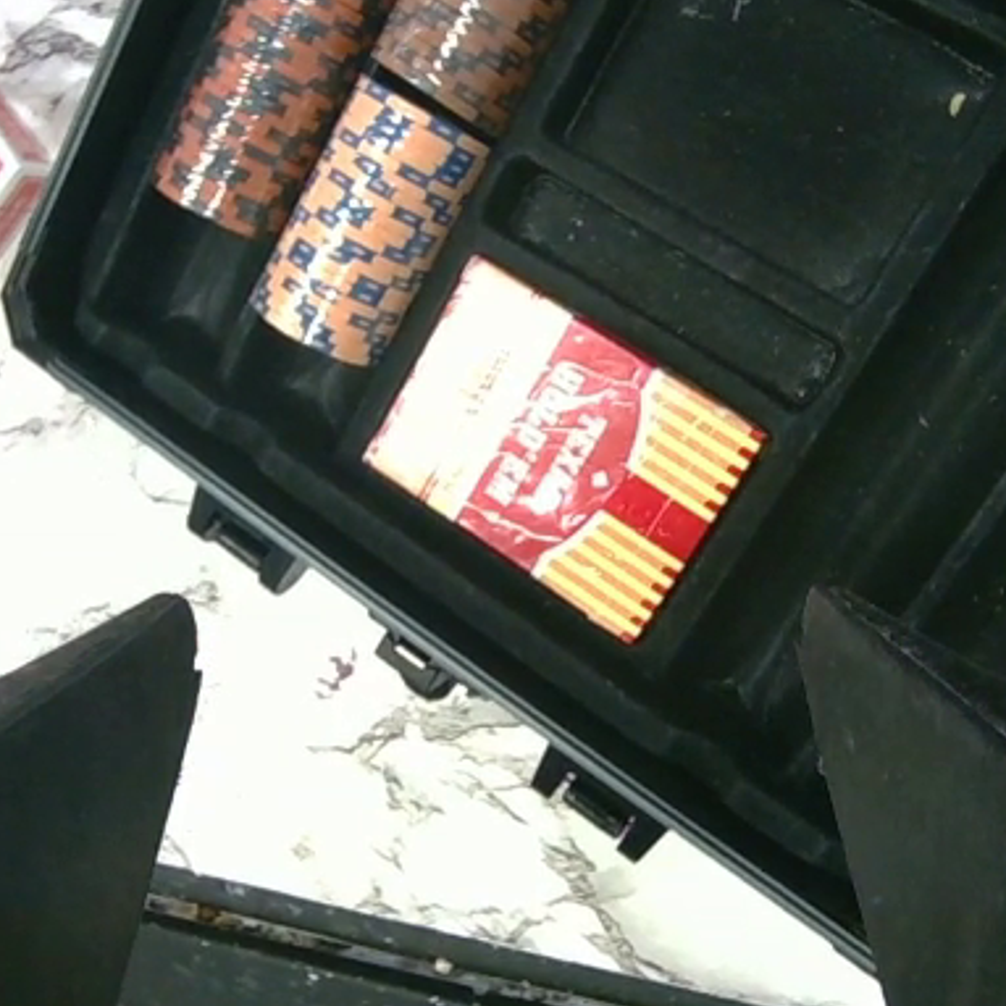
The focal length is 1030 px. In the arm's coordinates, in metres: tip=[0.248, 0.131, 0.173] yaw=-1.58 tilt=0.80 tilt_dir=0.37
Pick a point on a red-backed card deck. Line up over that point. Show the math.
Red-backed card deck: at (534, 432)
Where the gripper would land: (689, 495)
Error right in the image ≈ -0.041 m
Error up in the image ≈ 0.016 m
Image right, in the arm's axes = (cos(yaw), sin(yaw)) = (cos(-1.58), sin(-1.58)) = (-0.009, -1.000)
Image up, in the arm's axes = (-sin(yaw), cos(yaw)) = (1.000, -0.009)
Move = error right × image right + error up × image up = -0.041 × (-0.009, -1.000) + 0.016 × (1.000, -0.009) = (0.016, 0.041) m
Goal = tip + move = (0.248, 0.131) + (0.016, 0.041) = (0.264, 0.172) m
Distance to move = √(0.016² + 0.041²) = 0.044 m
Lined up before moving (within 0.02 m)? 0.044 ≥ 0.02, so no
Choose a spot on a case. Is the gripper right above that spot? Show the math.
Case: at (960, 156)
Where the gripper would land: (689, 495)
Error right in the image ≈ 0.061 m
Error up in the image ≈ 0.080 m
Image right, in the arm's axes = (cos(yaw), sin(yaw)) = (cos(-1.58), sin(-1.58)) = (-0.009, -1.000)
Image up, in the arm's axes = (-sin(yaw), cos(yaw)) = (1.000, -0.009)
Move = error right × image right + error up × image up = 0.061 × (-0.009, -1.000) + 0.080 × (1.000, -0.009) = (0.079, -0.062) m
Goal = tip + move = (0.248, 0.131) + (0.079, -0.062) = (0.327, 0.069) m
Distance to move = √(0.079² + (-0.062)²) = 0.100 m
Lined up (within 0.02 m)? 0.100 ≥ 0.02, so no
